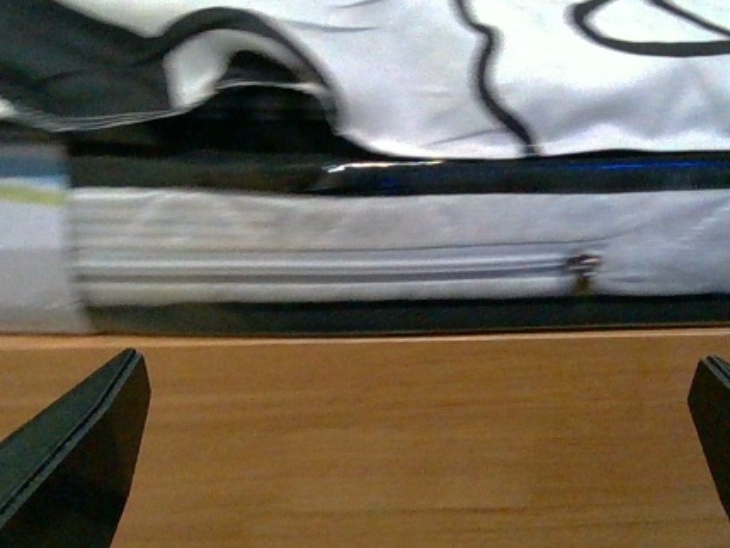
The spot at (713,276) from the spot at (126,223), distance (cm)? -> Close to 24.6 centimeters.
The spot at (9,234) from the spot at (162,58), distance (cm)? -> Close to 9.3 centimeters.
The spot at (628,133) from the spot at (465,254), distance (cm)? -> Close to 8.0 centimeters.
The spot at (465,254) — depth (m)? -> Depth: 0.280 meters.
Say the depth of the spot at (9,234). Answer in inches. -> That's 10.4 inches.
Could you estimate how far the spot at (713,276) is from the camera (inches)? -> Approximately 11.6 inches.
